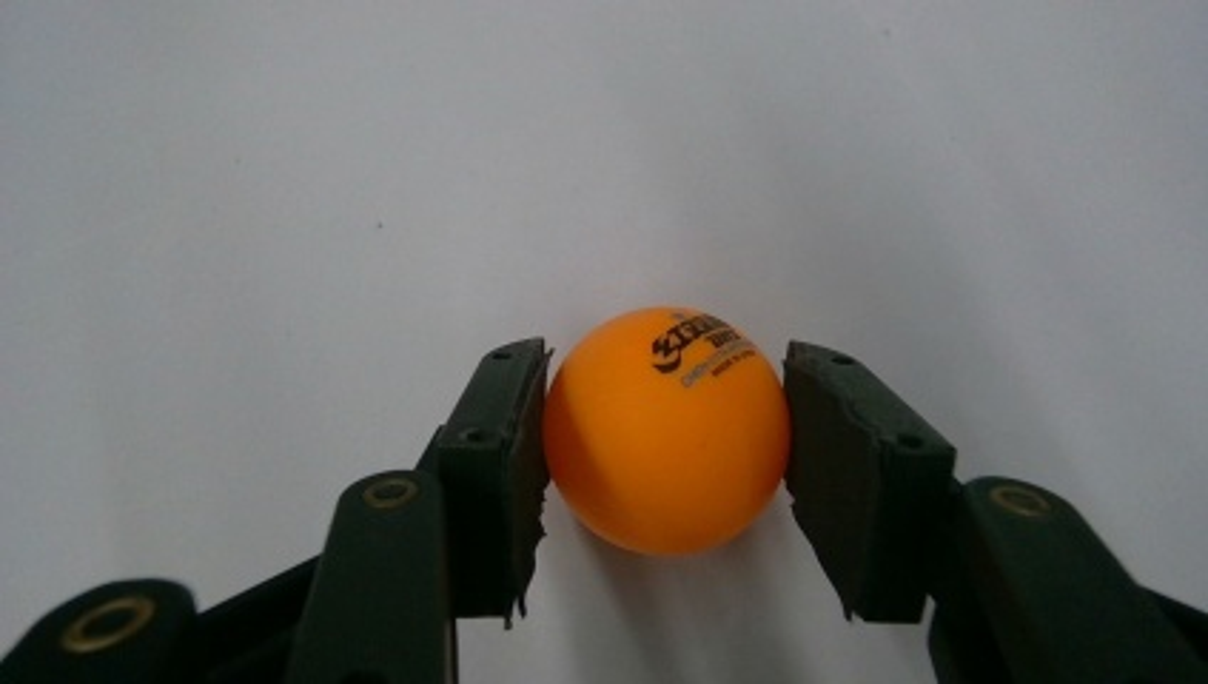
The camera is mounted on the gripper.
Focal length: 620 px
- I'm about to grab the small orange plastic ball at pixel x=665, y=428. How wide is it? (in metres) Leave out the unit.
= 0.03
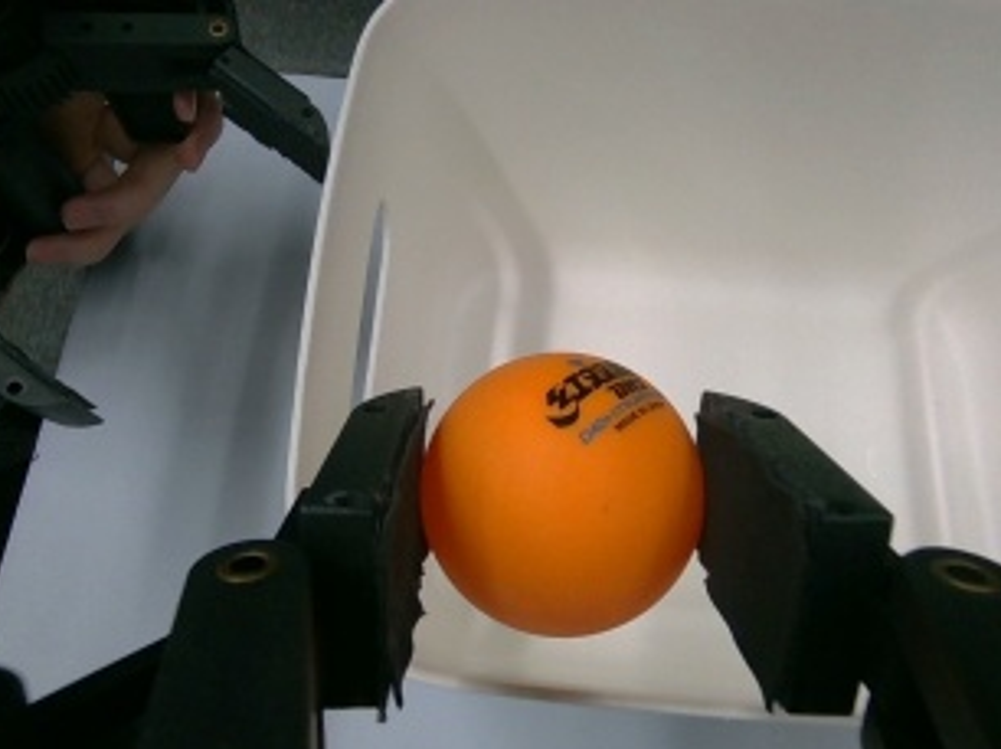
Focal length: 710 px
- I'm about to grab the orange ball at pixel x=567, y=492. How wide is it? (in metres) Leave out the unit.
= 0.03
